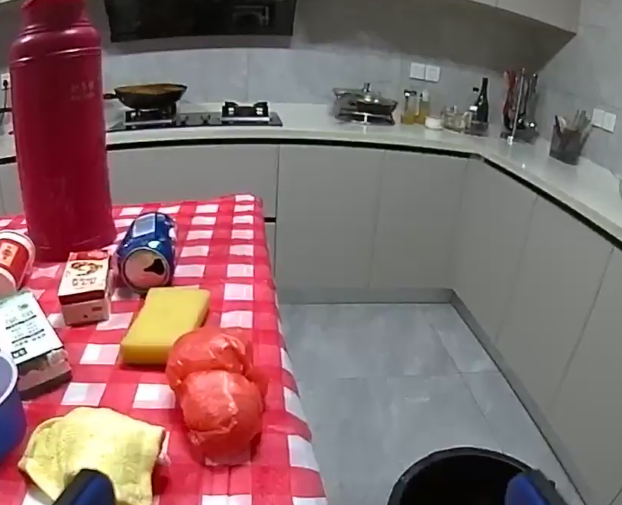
If you measured from the camera, how much farther would the tipped blue can at column 146, row 255 be than the yellow sponge at column 165, row 327?
Approximately 3.2 in.
Guess how far the yellow cloth at column 99, row 453 is from the lens.
Approximately 9.2 in.
Which is farther away in this picture, the tall red thermos at column 61, row 117 or the small carton at column 85, row 287?
The tall red thermos.
Answer this for the image: the crumpled orange plastic bag at column 221, row 392 closer to the camera than the surface at column 404, row 42?
Yes.
Which object lies further away from the lens, the surface at column 384, row 143 or the surface at column 586, row 224?
The surface at column 384, row 143.
depth check: the surface at column 540, row 207 beyond the surface at column 95, row 481?
Yes.
The surface at column 95, row 221 vs the surface at column 153, row 452: is the first one nearer the camera?
No.
Report the point-to-point distance between the yellow cloth at column 99, row 453 and the tipped blue can at column 146, row 255.
Approximately 10.7 in.
